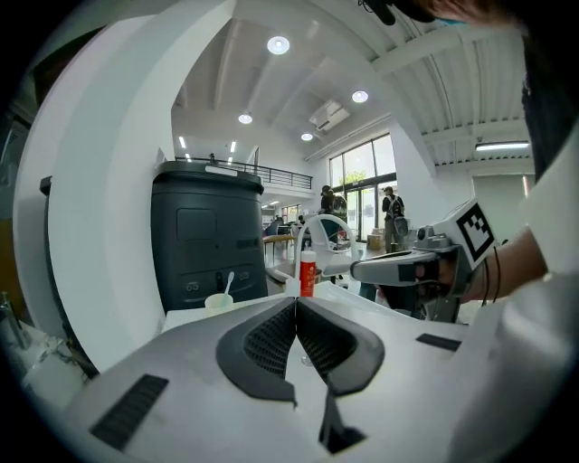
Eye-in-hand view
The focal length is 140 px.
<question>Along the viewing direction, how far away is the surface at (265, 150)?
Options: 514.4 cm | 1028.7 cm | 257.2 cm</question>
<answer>514.4 cm</answer>
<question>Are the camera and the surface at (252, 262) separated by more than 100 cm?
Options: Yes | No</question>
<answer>No</answer>
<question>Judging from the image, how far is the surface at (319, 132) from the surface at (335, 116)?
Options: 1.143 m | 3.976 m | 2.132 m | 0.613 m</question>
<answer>1.143 m</answer>
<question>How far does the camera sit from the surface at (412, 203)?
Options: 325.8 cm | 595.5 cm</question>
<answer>325.8 cm</answer>
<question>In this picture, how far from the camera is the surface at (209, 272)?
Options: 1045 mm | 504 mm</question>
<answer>504 mm</answer>
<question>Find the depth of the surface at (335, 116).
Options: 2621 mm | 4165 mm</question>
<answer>4165 mm</answer>
